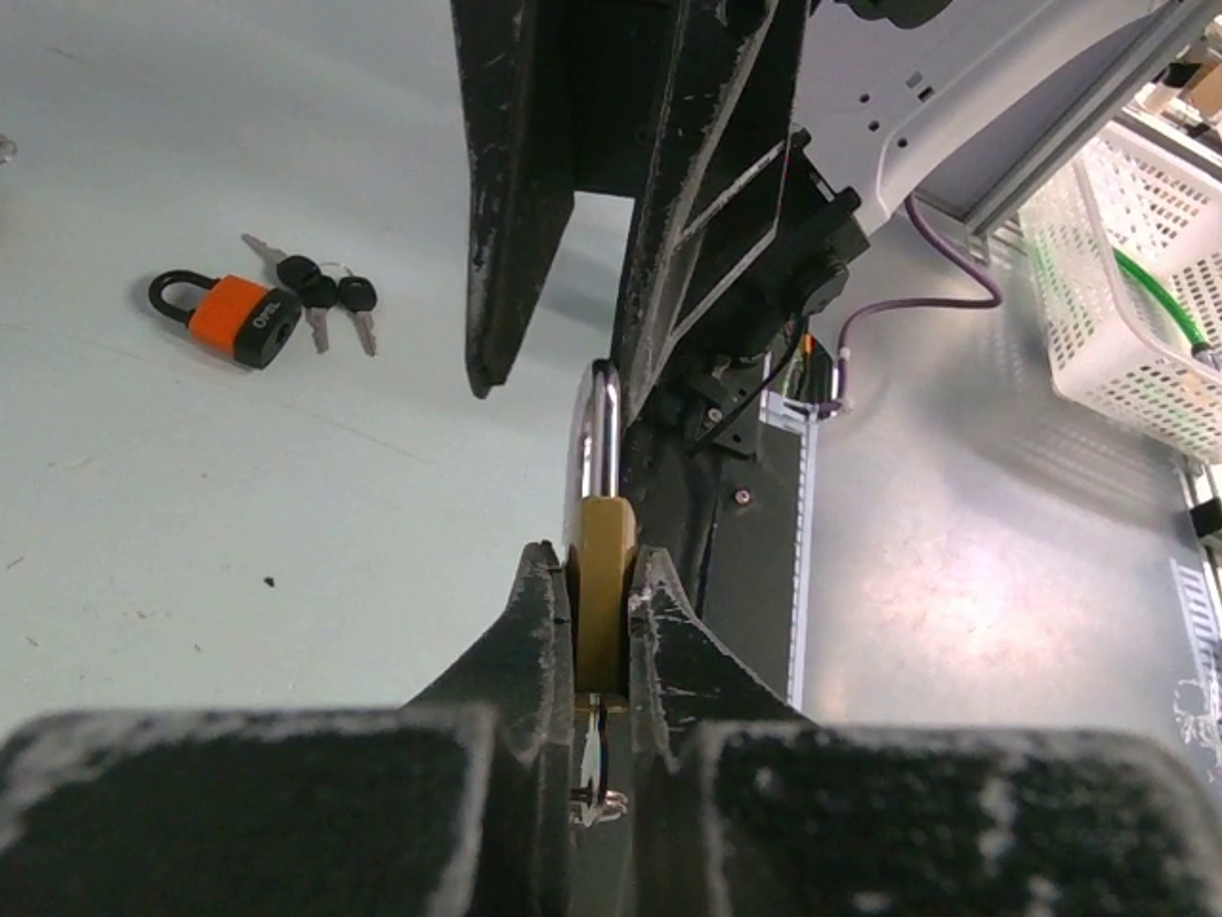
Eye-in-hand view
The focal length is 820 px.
Estimate the actual length of the orange padlock.
Answer: 7.6 cm
Width across the orange padlock, please.
Answer: 4.1 cm
The orange padlock — depth?
Answer: 43.1 cm
